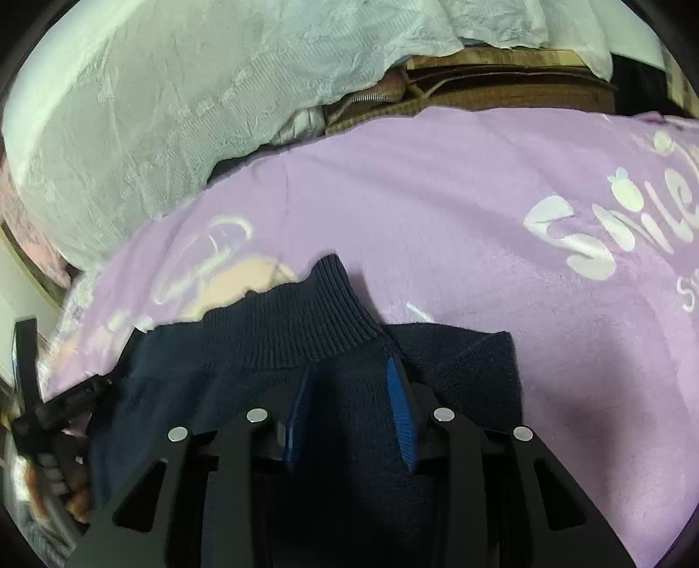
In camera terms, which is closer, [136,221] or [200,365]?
[200,365]

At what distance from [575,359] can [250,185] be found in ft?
1.255

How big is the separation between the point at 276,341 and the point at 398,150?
0.650ft

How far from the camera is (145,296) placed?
0.292 m

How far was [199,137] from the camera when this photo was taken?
1.455ft

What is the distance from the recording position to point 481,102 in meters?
0.358

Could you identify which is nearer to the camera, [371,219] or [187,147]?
[371,219]

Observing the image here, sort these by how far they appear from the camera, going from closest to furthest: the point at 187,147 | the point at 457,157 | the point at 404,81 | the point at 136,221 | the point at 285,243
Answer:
the point at 457,157 < the point at 285,243 < the point at 404,81 < the point at 187,147 < the point at 136,221

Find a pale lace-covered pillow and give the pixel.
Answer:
(153,109)

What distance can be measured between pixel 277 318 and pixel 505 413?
0.422 feet

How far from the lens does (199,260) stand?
11.41 inches

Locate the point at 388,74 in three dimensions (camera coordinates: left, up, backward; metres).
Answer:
(-0.066, 0.406, -0.361)

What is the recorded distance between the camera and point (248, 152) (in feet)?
1.600

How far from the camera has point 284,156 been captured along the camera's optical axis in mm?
323

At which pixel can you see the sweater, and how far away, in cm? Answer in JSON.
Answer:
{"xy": [271, 345], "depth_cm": 14.3}

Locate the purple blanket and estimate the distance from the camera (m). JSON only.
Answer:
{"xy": [480, 218], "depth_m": 0.151}

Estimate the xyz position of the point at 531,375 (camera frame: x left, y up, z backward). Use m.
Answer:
(-0.074, -0.032, -0.089)

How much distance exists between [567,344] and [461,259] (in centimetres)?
7.5

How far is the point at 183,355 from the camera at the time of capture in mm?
162

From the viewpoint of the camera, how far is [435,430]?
7.0cm
